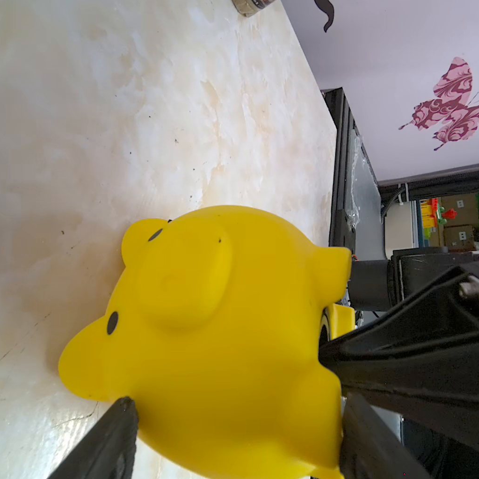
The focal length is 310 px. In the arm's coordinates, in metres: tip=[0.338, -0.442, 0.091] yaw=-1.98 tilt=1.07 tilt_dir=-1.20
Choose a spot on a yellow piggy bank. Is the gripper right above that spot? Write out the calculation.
Yellow piggy bank: at (200, 342)
Going straight down, the gripper lands at: (233, 416)
Error right in the image ≈ -0.005 m
Error up in the image ≈ 0.020 m
Image right, in the arm's axes = (cos(yaw), sin(yaw)) = (cos(-1.98), sin(-1.98)) = (-0.398, -0.917)
Image up, in the arm's axes = (-sin(yaw), cos(yaw)) = (0.917, -0.398)
Move = error right · image right + error up · image up = -0.005 · (-0.398, -0.917) + 0.020 · (0.917, -0.398) = (0.020, -0.003) m
Goal = tip + move = (0.338, -0.442) + (0.020, -0.003) = (0.358, -0.445) m
Distance to move = √(0.020² + (-0.003)²) = 0.02022 m
Lined up (within 0.02 m)? 0.02022 ≥ 0.02, so no
